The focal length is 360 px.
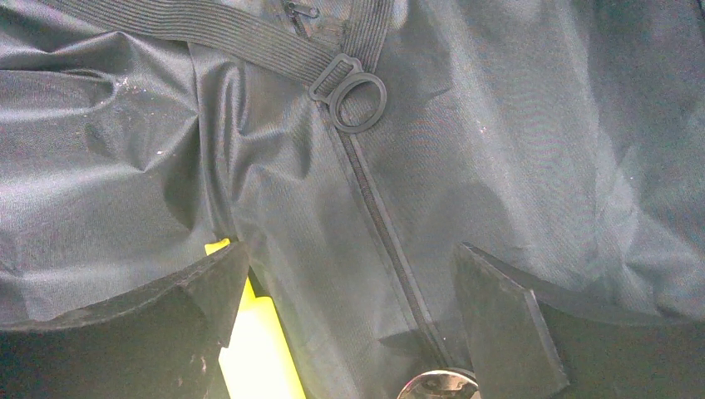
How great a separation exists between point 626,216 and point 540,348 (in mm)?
174

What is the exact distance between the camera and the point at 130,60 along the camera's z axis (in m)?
0.187

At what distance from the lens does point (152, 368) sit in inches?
3.10

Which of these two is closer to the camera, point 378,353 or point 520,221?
point 520,221

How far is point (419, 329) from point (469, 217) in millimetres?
81

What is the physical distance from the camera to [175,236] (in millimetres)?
216

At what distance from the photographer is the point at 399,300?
227 mm

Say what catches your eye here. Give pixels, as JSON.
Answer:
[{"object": "ring buckle", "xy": [353, 96]}]

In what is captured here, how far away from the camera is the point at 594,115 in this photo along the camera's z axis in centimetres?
18.9

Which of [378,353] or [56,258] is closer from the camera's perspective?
[56,258]

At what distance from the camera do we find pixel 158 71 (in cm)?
18.9

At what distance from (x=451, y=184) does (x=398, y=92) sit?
0.190ft

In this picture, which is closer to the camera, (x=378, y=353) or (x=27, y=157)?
(x=27, y=157)

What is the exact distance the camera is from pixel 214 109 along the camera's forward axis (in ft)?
0.636

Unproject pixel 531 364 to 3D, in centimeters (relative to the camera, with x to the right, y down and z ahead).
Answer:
(4.1, 3.7, 8.2)

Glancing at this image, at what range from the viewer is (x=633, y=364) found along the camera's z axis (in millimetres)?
54

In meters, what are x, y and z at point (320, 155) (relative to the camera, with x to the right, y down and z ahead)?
(-0.019, -0.028, 0.212)

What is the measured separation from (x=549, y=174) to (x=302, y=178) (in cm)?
13.8
